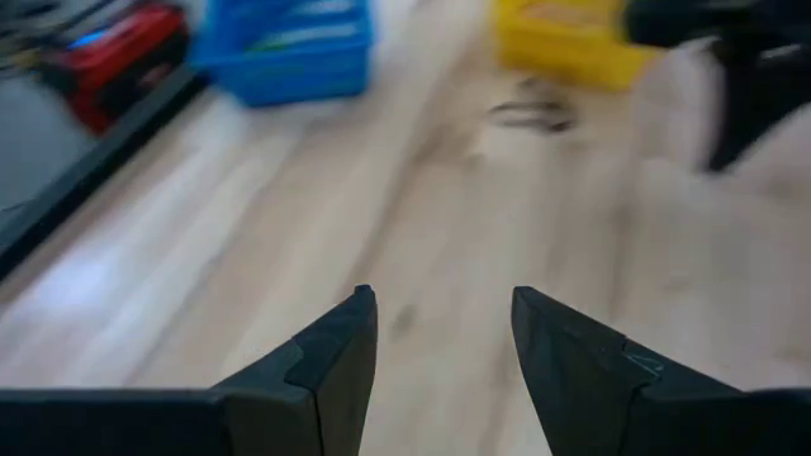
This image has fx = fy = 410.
1. Suppose the lens faces south horizontally: is the yellow basket seen at x=559, y=36 more to the west or east of the image centre? Format: JSON
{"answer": "west"}
2. Is the horizontal gap from the yellow basket seen at x=559, y=36 to the left edge bigger than half the image width? Format: JSON
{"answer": "yes"}
